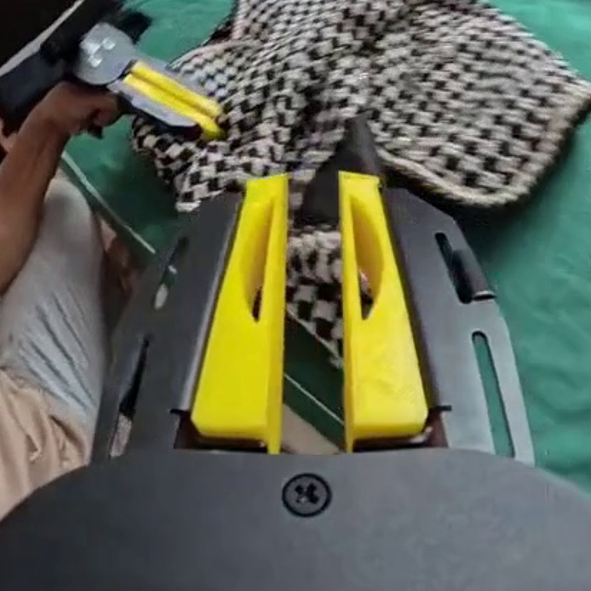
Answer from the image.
Query: Depth to pixel (145, 175), please. Tell me briefly.
Result: Close to 51.8 cm.
Query: Which object lies further away from the lens, pixel (429, 23) or pixel (134, 175)? Tell me briefly.
Result: Probably pixel (134, 175).
Query: From this vantage point, how far off is pixel (422, 15)? Tell me briefly.
Result: Its depth is about 41.2 cm.
Query: Tell me how far into the scene pixel (532, 260) sits, measured from the camera. Tell me briefly.
Result: Looks like 30.0 cm.
Query: Can you tell if pixel (142, 174) is more than 20 cm away from the camera? Reply YES or NO.
Result: YES
Query: Determine the distance from pixel (429, 23) to pixel (532, 260). Tell me briefly.
Result: Straight line: 32.6 cm.
Query: If I'm looking through this camera, how far away is pixel (253, 501)? Tell me briefly.
Result: Depth: 5.4 cm.
